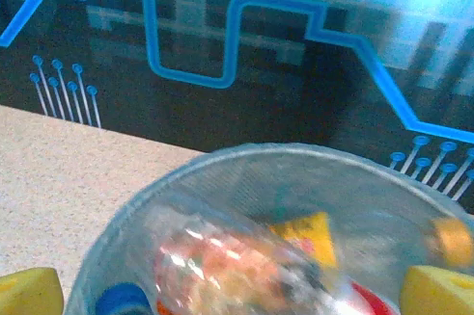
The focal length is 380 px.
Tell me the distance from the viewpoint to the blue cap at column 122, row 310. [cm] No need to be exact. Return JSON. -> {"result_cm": 21}
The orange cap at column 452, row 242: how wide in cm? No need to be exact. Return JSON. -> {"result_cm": 2}
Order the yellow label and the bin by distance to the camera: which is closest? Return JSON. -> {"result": "yellow label"}
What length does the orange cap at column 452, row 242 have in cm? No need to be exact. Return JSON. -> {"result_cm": 3}
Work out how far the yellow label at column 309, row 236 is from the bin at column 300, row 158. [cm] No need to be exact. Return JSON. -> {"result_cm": 6}
